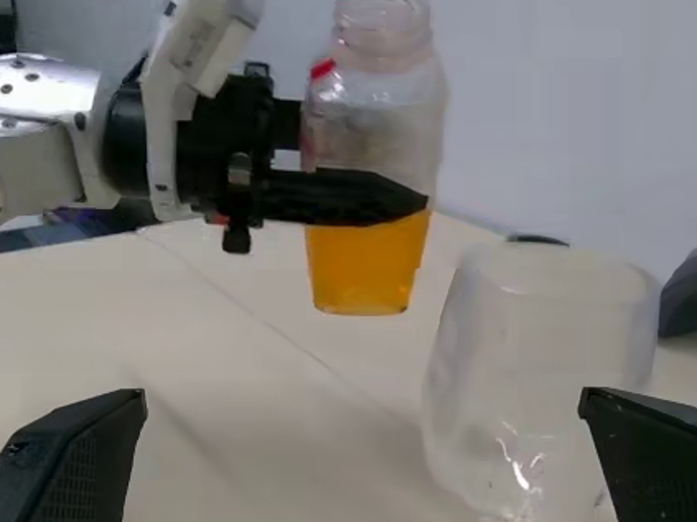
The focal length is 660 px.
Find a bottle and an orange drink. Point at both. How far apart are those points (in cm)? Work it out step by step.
Bottle: at (374, 134), depth ~ 26.0 cm
Orange drink: at (364, 261), depth ~ 29.6 cm
Offset in the image plane ~ 4.6 cm
Depth offset = 29.6 - 26.0 = 3.6 cm
Total distance = sqrt(offset in the image plane**2 + depth offset**2) = sqrt(4.6**2 + 3.6**2) = 5.8 cm
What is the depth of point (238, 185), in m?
0.26
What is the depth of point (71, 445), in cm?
7.5
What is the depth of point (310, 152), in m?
0.27
